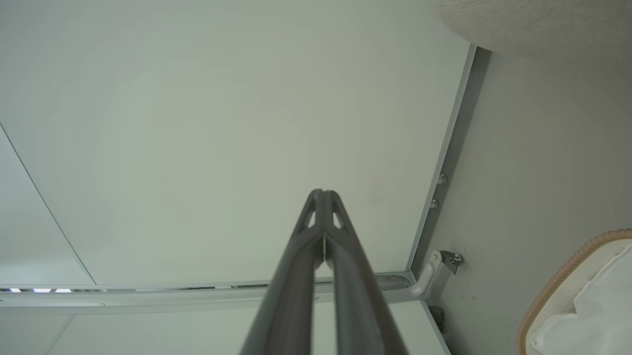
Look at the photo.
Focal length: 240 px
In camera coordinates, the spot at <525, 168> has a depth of 51.6 centimeters.
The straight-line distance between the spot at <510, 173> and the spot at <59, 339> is 132.5 centimeters.
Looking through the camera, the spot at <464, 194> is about 71.4 centimeters away.
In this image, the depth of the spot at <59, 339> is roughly 67.3 centimeters.
